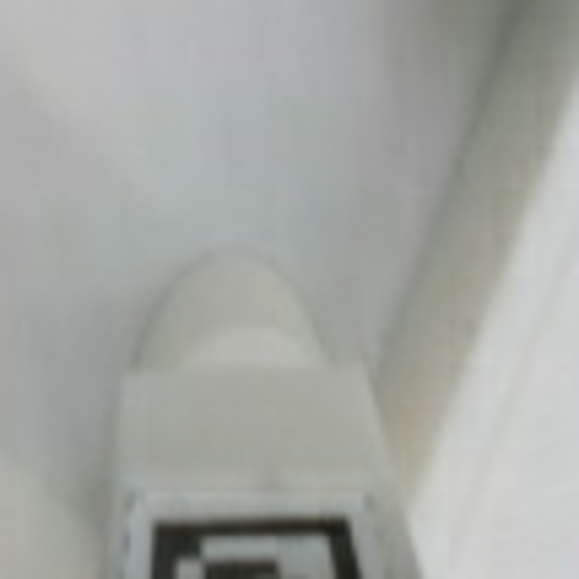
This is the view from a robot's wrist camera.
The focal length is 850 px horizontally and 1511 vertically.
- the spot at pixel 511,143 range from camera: 124 millimetres
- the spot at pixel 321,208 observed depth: 136 millimetres
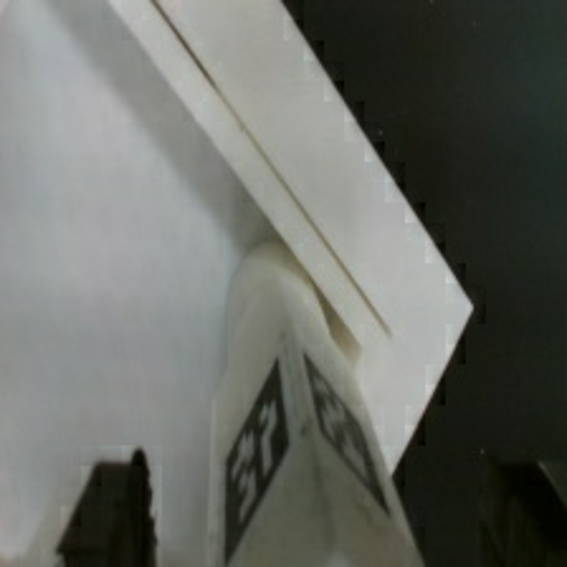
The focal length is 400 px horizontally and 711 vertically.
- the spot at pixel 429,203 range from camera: 153 millimetres
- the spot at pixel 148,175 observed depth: 134 millimetres
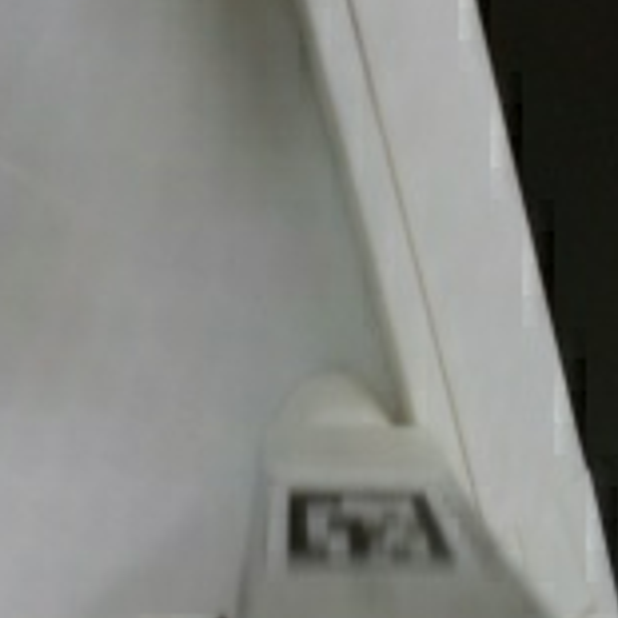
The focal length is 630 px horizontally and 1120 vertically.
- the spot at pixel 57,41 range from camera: 136 millimetres
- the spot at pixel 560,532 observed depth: 120 millimetres
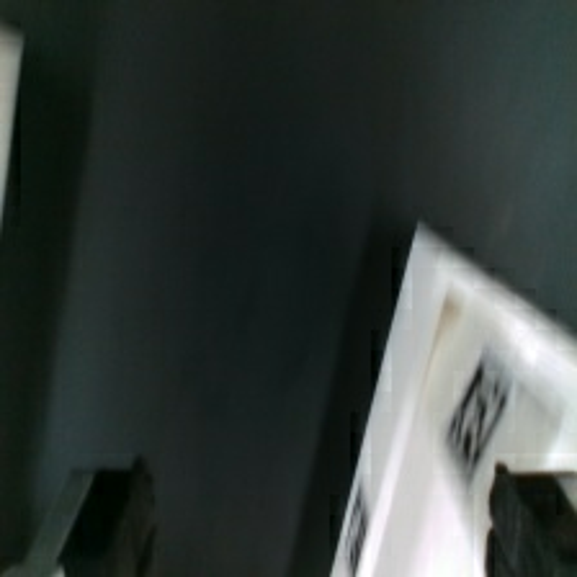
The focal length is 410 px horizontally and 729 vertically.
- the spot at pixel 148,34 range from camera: 183 millimetres
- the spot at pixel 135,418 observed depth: 204 millimetres
